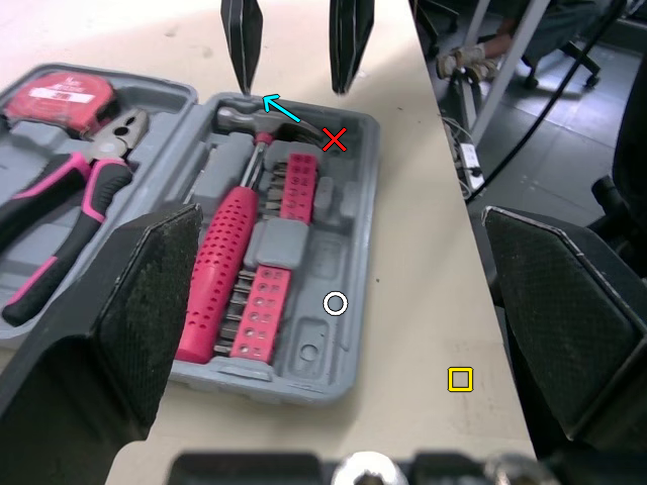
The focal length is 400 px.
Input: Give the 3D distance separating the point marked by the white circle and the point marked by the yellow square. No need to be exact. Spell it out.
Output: six centimetres
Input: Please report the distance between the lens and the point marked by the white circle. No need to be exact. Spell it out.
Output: eighteen centimetres
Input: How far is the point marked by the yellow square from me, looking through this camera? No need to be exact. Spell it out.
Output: seventeen centimetres
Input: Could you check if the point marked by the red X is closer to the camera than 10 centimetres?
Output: no
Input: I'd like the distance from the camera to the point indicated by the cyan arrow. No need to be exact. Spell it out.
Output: twenty-eight centimetres
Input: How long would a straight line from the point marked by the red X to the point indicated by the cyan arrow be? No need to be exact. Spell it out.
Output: six centimetres
